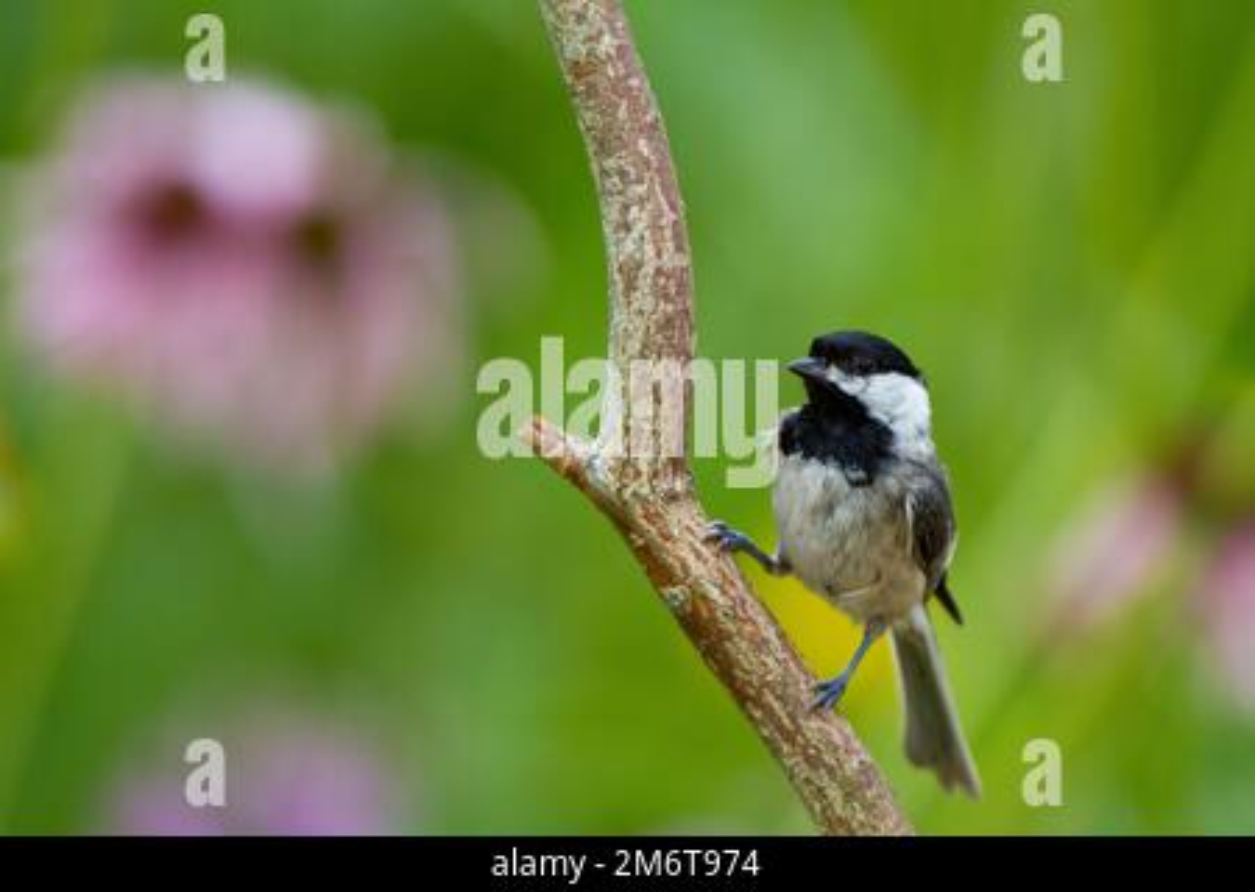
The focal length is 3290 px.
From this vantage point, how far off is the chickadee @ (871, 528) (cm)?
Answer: 73 cm
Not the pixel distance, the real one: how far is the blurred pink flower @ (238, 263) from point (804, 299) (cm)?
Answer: 15 cm
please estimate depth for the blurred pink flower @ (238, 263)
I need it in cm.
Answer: 79 cm
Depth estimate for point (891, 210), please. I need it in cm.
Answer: 84 cm
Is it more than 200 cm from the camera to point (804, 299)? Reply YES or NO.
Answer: NO
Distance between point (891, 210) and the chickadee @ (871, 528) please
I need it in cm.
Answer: 14 cm
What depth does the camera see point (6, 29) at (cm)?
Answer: 86 cm
